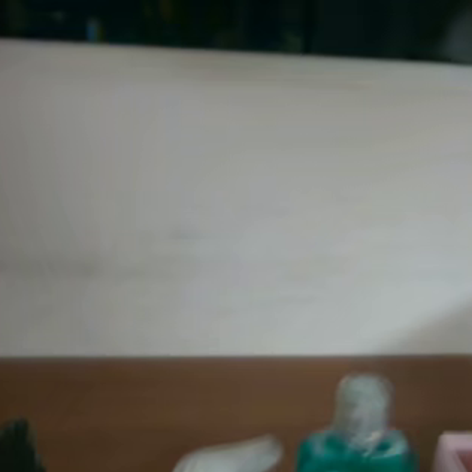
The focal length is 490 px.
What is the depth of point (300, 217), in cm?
60.8
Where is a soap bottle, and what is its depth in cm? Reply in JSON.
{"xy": [357, 460], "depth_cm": 29.4}
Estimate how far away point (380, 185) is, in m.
0.60
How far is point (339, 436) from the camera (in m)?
0.30
